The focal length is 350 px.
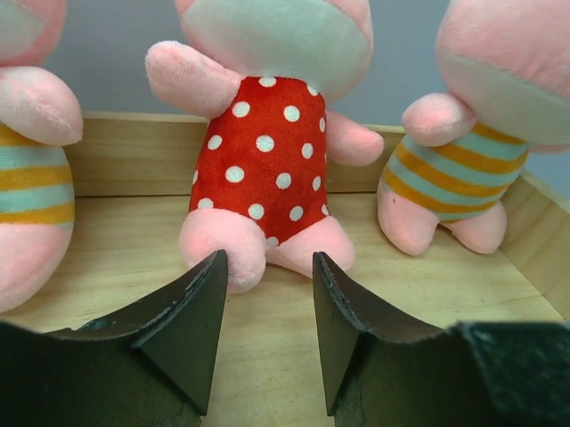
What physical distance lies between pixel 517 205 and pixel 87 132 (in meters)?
0.279

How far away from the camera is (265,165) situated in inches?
6.18

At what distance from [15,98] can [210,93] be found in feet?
0.231

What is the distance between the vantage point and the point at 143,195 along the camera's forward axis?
230mm

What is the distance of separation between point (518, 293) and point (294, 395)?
167mm

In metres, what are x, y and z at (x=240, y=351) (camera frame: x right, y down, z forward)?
(-0.020, 0.062, 0.162)

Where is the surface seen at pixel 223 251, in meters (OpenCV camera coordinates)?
(-0.024, 0.014, 0.142)

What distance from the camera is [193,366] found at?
0.094 m

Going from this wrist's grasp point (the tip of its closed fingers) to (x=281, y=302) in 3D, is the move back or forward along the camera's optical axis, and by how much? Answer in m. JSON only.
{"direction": "forward", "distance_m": 0.038}

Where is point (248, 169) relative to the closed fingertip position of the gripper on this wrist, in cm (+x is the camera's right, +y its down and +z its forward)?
(-1.0, -3.8, 0.6)

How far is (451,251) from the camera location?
0.801 ft

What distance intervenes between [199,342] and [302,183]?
0.304ft

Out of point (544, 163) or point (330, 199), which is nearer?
point (330, 199)

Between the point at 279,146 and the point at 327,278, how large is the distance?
2.92 inches

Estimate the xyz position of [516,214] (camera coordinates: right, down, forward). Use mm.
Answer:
(162, -2, 242)

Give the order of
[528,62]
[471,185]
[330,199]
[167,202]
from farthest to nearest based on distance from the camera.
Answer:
1. [330,199]
2. [167,202]
3. [471,185]
4. [528,62]

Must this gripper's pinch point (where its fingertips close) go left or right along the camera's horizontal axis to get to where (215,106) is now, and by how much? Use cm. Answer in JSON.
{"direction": "left", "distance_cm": 2.6}

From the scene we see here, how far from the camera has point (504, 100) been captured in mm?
166

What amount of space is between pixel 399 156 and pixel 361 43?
0.280 ft

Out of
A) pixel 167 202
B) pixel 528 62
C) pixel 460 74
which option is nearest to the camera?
pixel 528 62

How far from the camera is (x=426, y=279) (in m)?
0.219

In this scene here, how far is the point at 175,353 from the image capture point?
78 mm

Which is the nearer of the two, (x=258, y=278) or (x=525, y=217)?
(x=258, y=278)

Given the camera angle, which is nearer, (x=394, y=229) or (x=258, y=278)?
(x=258, y=278)

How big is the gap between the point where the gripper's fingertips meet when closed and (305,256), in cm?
3.3

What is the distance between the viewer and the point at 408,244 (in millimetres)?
226

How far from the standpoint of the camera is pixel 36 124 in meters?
0.122
